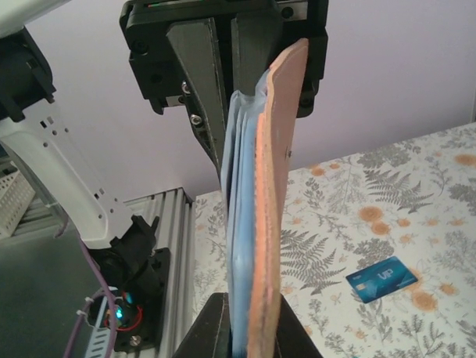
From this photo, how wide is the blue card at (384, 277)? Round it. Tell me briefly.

Around 5 centimeters, I'd say.

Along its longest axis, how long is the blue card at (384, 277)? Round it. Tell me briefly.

Around 8 centimeters long.

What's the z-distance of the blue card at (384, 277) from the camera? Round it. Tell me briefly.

Depth: 48 centimeters.

